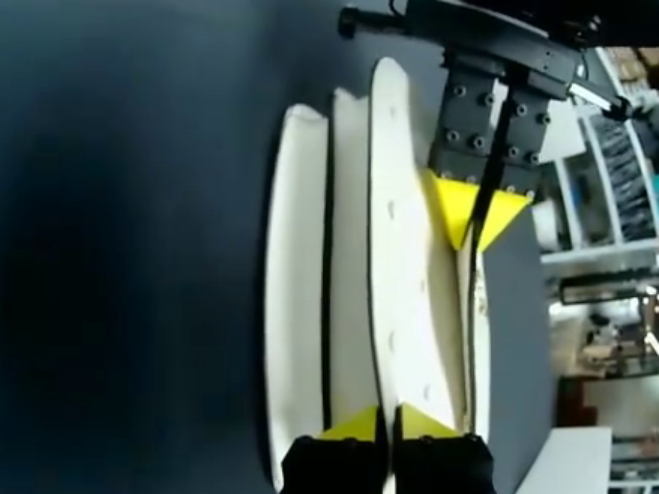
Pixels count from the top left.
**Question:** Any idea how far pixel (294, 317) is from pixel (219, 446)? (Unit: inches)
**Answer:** Estimated: 2.6 inches.

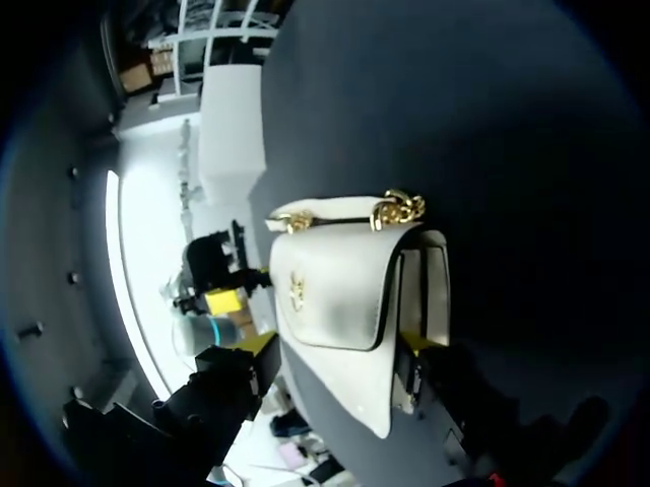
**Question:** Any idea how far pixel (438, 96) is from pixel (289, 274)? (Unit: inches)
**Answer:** Estimated: 6.9 inches.

